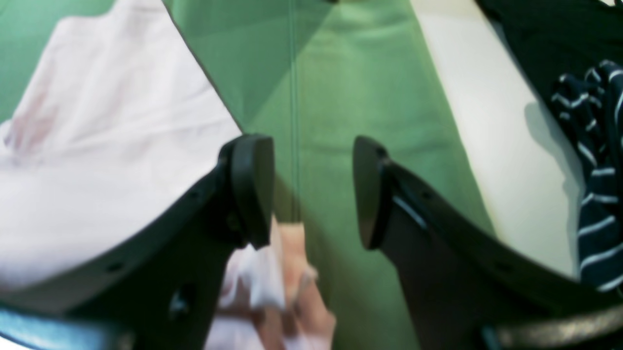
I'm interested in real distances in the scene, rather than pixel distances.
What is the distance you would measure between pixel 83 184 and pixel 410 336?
281 mm

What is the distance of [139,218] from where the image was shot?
0.678 feet

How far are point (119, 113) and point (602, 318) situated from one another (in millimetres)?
314

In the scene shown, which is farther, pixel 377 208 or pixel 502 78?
pixel 502 78

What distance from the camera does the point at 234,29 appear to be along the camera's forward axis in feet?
1.023

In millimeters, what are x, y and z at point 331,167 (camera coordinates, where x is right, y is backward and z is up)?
(18, -252, 8)

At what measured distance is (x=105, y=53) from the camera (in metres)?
0.273

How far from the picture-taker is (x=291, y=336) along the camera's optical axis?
0.593ft

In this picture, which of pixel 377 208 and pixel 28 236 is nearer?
pixel 377 208

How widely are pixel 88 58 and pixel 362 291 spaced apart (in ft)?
1.130

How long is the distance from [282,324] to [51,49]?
13.68 inches

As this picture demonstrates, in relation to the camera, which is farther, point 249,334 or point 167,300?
point 249,334

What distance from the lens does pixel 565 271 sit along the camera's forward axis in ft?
0.765

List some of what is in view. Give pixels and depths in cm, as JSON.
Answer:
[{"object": "pale strip", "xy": [501, 146], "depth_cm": 28.8}, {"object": "dark striped cloth", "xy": [598, 170], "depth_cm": 26.0}]

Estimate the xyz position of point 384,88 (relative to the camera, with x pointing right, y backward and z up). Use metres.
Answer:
(0.079, -0.292, 0.095)

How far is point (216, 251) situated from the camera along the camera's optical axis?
84mm

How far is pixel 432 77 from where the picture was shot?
0.956ft

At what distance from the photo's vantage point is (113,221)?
0.203 m
